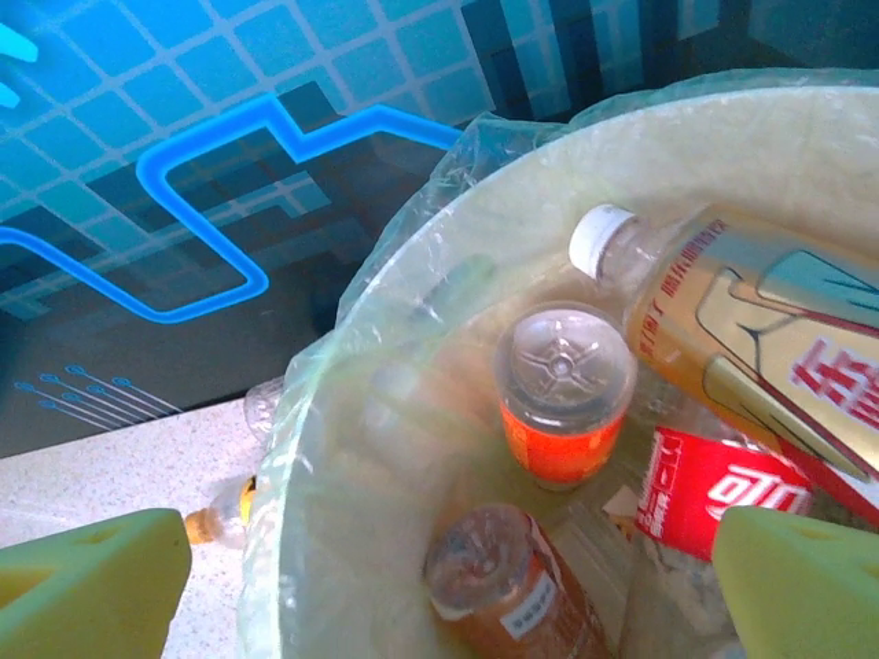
Sweeping across the picture rightward, which of the bottle at (751, 315) or the cap at (606, 218) gets touched first? -> The cap
Rotate this picture by 180°. Which side is the bottle at (751, 315) on relative to the cap at (606, 218), right or left? -> Left
